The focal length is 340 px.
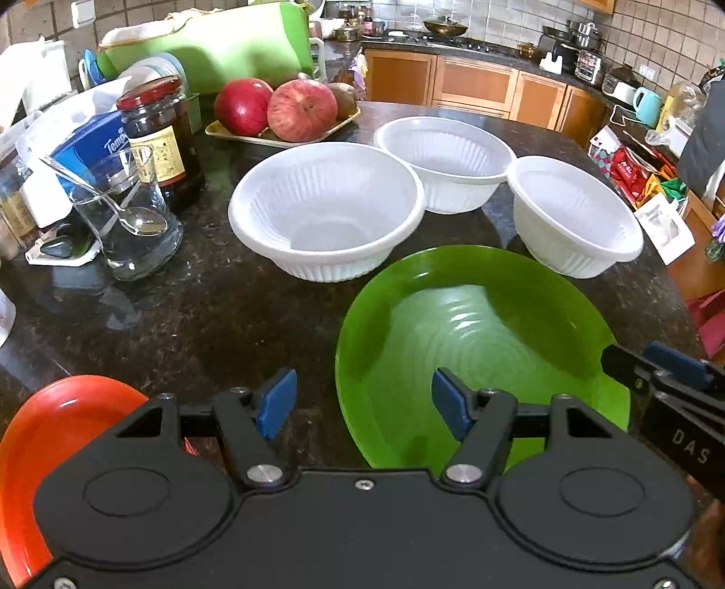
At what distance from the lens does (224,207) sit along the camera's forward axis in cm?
29.3

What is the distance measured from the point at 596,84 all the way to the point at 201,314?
2.756 metres

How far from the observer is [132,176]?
0.631 feet

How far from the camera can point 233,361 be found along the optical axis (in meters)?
0.195

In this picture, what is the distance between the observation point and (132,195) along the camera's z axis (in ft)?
0.664

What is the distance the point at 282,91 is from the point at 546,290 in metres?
0.324

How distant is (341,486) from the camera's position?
0.056 metres

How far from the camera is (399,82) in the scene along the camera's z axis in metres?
2.041

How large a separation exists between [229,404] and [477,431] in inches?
2.64

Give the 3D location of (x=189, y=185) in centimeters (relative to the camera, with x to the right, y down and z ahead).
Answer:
(-17.2, -10.8, 28.6)

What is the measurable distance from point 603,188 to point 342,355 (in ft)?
0.858

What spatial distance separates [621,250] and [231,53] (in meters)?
0.583

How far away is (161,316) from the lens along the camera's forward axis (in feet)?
0.701

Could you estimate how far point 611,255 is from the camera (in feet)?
0.603

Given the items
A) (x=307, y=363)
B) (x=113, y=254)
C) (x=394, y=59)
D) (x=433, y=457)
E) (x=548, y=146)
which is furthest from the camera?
(x=394, y=59)

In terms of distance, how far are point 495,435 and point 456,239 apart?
220 mm

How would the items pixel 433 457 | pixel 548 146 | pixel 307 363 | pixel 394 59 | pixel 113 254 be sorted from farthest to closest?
pixel 394 59, pixel 548 146, pixel 113 254, pixel 307 363, pixel 433 457

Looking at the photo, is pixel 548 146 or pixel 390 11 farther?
pixel 390 11

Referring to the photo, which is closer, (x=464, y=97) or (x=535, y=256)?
(x=535, y=256)

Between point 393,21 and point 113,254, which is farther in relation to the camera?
point 393,21

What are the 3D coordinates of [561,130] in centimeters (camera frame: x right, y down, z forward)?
(155.1, -130.5, 210.6)

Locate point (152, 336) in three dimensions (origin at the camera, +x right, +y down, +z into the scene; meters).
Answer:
(-0.150, 0.029, 0.203)

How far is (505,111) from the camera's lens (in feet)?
6.880
